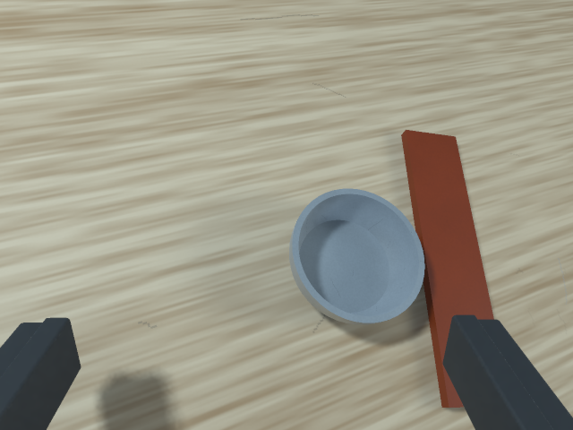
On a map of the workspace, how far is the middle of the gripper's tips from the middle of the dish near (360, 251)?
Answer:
approximately 6 cm
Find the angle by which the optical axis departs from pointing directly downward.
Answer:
approximately 28 degrees
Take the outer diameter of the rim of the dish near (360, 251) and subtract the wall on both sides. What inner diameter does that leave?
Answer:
approximately 5 cm
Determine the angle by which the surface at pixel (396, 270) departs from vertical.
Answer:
approximately 27 degrees
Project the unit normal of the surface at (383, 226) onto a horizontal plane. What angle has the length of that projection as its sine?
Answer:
approximately 71 degrees
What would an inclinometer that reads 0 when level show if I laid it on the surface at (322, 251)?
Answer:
approximately 0 degrees
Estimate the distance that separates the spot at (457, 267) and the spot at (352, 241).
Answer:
approximately 5 cm
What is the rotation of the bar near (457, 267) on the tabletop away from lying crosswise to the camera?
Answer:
approximately 89 degrees
